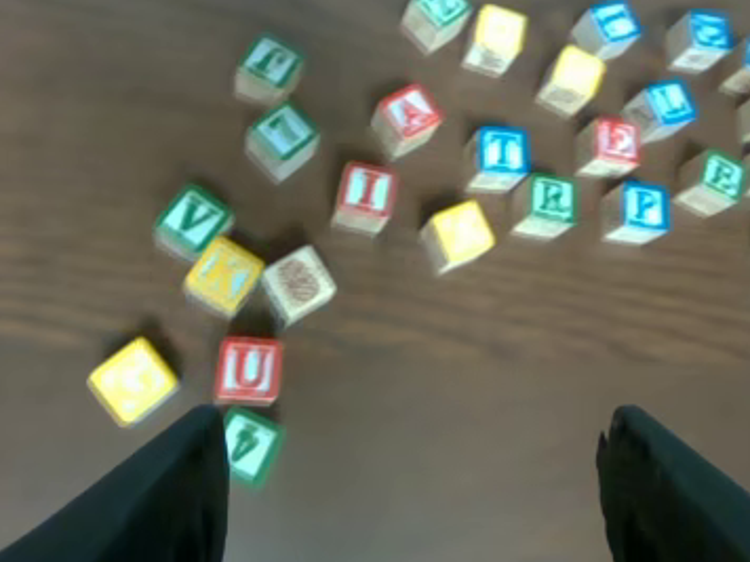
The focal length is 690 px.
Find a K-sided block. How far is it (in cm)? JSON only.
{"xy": [407, 118], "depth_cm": 41.5}
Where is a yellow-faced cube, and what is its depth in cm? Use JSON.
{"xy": [224, 274], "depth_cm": 36.0}
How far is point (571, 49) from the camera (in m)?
0.460
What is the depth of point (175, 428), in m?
0.084
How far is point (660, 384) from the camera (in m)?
0.430
